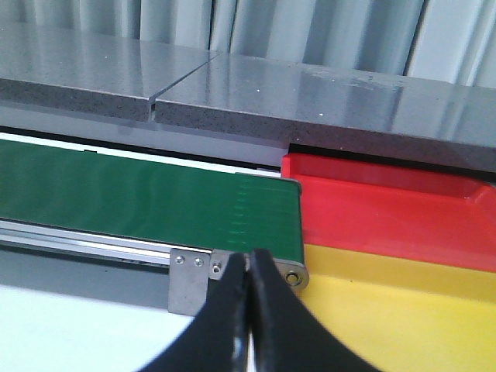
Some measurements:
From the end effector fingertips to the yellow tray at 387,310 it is 30 centimeters.
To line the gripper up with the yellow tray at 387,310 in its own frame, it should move 13 centimeters to the right and 18 centimeters down.
